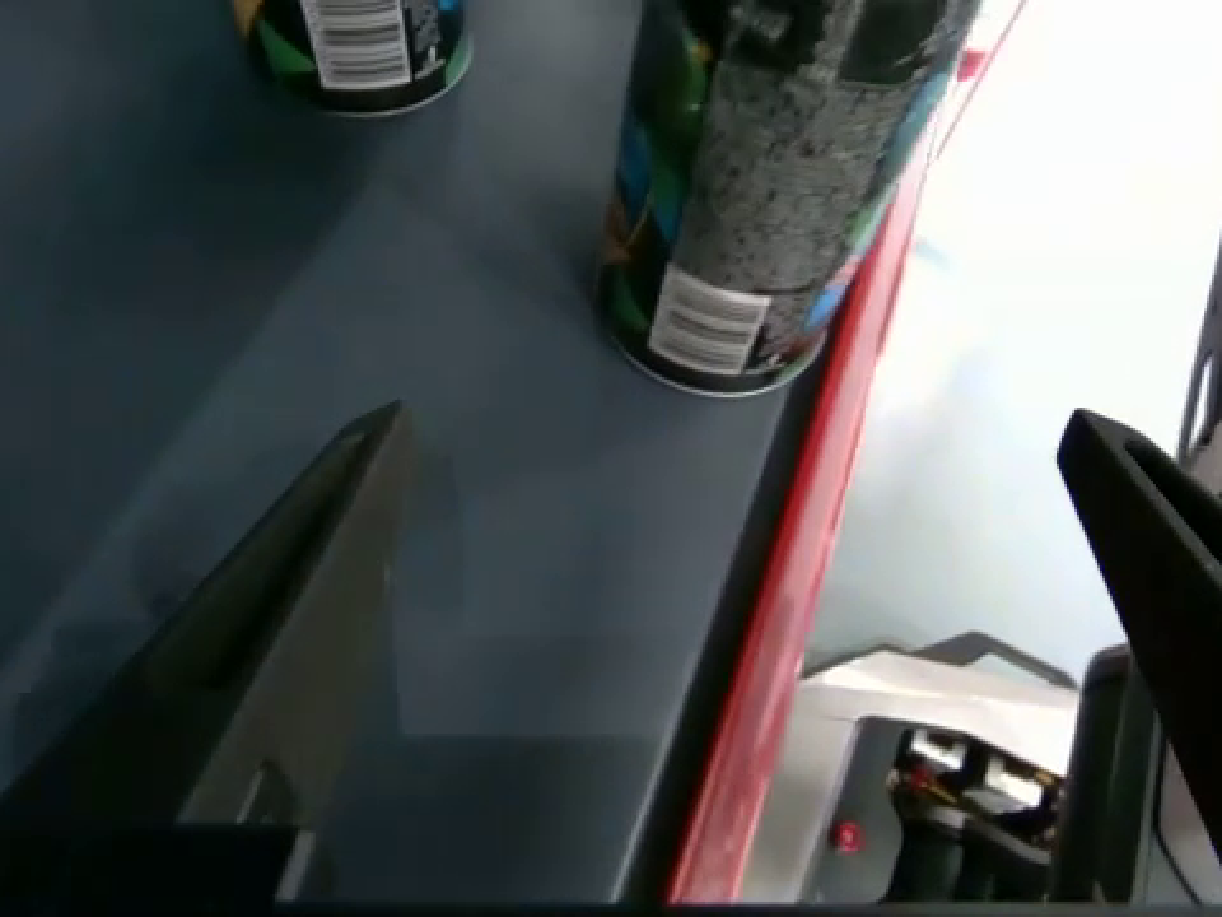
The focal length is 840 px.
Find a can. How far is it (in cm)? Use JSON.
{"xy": [787, 90], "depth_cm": 13.3}
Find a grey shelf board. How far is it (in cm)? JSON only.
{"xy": [192, 266], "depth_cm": 21.6}
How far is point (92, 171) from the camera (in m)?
0.224
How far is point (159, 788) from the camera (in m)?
0.066
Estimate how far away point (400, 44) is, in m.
0.230
